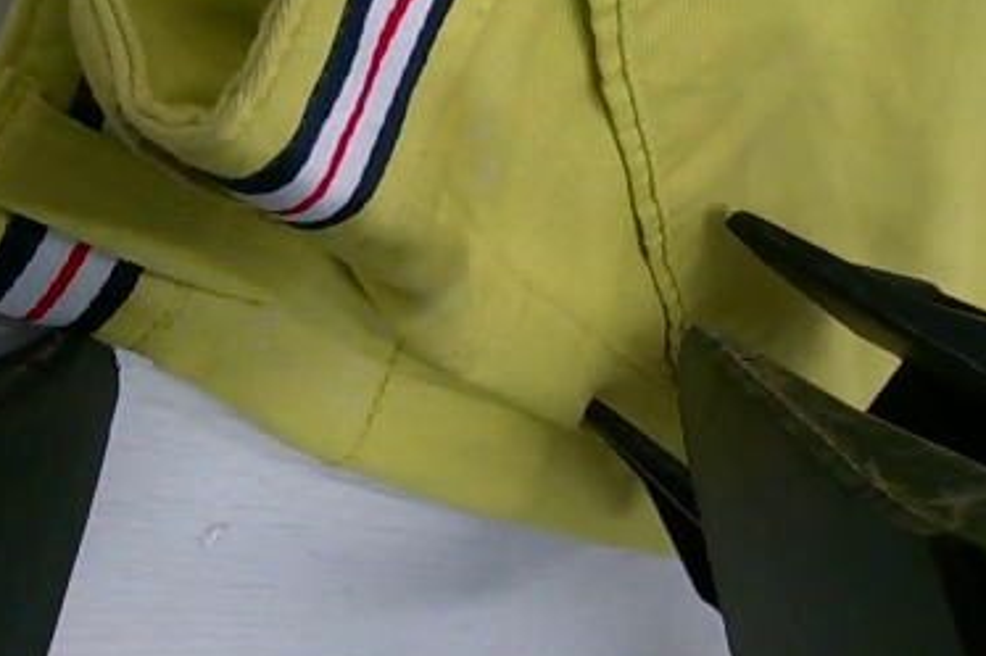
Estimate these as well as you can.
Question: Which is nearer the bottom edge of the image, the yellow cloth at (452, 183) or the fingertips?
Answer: the fingertips

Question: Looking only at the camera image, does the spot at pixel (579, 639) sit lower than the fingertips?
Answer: yes

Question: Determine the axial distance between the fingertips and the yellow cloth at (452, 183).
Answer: 2.2 cm

